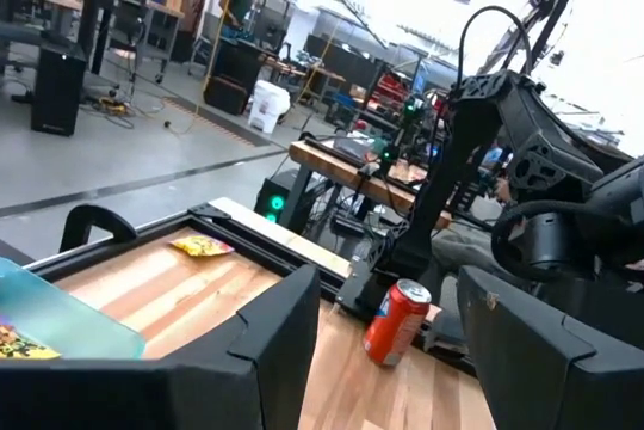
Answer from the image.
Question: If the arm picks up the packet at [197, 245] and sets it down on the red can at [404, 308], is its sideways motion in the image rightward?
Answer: yes

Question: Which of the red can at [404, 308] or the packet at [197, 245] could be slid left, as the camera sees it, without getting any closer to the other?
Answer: the packet

